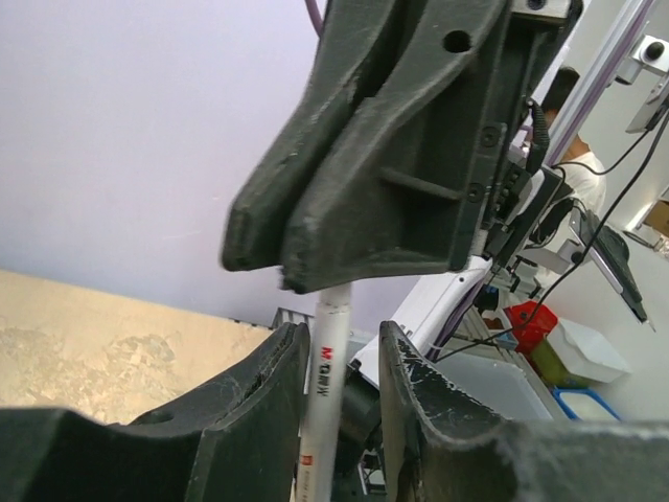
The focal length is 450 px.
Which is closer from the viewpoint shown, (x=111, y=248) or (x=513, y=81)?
(x=513, y=81)

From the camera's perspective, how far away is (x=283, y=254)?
8.1 cm

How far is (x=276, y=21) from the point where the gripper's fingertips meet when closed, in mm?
556

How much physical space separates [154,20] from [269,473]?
0.624 meters

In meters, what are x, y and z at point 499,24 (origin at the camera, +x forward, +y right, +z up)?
(0.127, 0.048, 0.066)

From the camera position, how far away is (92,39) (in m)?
0.573

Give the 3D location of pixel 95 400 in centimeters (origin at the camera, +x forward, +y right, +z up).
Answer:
(53.1, -27.4, -17.1)

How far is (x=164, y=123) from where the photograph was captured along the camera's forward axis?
2.078 feet

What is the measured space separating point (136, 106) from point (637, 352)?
2.953m

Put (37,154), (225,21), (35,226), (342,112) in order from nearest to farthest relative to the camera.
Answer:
(342,112), (225,21), (37,154), (35,226)

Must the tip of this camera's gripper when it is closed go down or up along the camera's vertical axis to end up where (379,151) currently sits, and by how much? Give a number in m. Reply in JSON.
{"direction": "up", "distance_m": 0.048}

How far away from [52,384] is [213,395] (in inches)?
21.50

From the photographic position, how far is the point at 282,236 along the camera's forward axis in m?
0.084

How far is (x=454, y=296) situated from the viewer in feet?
1.644

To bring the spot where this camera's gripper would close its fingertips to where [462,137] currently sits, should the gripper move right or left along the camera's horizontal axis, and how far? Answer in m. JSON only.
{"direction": "right", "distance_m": 0.035}

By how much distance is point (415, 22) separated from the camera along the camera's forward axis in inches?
4.85

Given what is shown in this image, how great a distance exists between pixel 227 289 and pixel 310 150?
27.87 inches

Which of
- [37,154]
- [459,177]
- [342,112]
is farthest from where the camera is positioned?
[37,154]

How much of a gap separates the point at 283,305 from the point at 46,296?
1.166ft

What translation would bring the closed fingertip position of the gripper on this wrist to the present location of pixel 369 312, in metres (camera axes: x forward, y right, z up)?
(0.696, 0.064, -0.089)

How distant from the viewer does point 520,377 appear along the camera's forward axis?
0.948m

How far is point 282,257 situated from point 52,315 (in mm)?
649

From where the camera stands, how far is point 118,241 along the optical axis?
0.701m

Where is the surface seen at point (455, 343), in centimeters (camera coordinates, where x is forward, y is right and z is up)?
(95.3, 26.1, -19.9)

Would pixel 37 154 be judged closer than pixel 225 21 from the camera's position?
No

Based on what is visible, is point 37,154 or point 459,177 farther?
point 37,154

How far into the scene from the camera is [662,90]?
0.593 m
